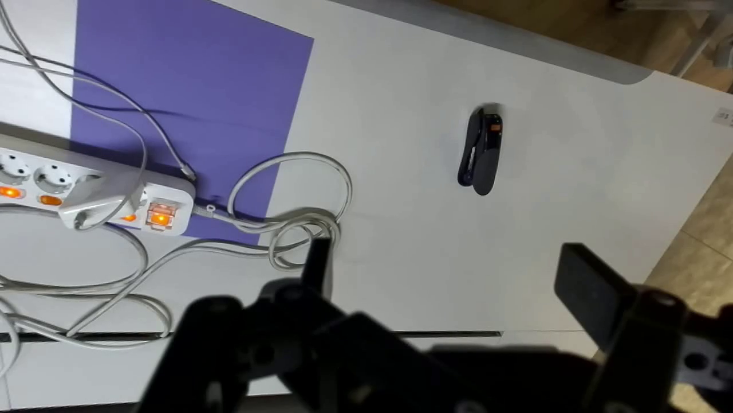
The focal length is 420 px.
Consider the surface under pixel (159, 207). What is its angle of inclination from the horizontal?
6 deg

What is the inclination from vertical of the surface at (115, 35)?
89 deg

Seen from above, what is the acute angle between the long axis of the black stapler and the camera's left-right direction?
84 deg

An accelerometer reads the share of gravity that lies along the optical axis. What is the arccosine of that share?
34 deg

